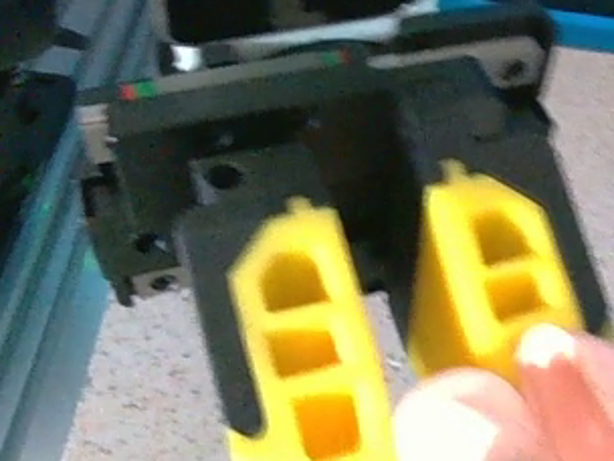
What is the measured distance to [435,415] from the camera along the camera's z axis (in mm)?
115

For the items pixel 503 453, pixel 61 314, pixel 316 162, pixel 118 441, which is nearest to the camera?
pixel 503 453

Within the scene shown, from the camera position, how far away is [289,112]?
14.4 cm

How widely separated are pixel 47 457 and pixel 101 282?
3.83 inches

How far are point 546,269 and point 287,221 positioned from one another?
45mm

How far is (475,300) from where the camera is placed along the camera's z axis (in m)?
0.130

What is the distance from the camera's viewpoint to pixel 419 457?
11.4 centimetres

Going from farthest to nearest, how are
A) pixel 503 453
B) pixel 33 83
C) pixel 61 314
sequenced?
pixel 33 83 → pixel 61 314 → pixel 503 453

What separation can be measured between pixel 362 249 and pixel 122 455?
21.0 centimetres

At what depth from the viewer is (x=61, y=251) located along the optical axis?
43.3cm

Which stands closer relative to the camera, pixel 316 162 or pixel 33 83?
pixel 316 162

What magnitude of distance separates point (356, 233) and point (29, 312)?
0.887 feet

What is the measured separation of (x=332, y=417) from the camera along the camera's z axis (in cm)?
12.7

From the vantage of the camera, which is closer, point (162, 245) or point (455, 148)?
point (455, 148)

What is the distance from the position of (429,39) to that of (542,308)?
6.0 centimetres

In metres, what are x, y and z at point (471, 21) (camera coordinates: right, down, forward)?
(0.034, -0.043, 0.158)

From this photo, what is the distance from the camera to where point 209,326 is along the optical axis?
0.128 meters

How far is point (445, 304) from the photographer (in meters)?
0.139

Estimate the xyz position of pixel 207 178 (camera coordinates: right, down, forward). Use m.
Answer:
(-0.017, -0.009, 0.140)

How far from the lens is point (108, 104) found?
0.474 feet

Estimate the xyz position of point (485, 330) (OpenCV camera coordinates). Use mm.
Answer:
(30, 17, 129)

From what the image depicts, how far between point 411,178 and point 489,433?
2.10 inches
